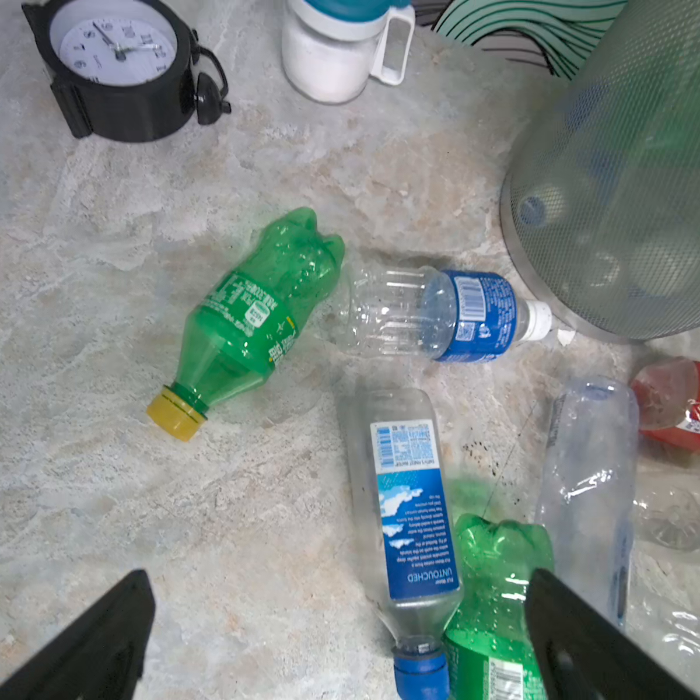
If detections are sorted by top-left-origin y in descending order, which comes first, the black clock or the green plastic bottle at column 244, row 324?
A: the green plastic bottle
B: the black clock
A
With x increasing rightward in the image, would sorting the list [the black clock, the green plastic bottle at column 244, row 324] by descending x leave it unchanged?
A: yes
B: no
B
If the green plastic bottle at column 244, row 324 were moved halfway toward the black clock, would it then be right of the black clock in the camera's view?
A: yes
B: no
A
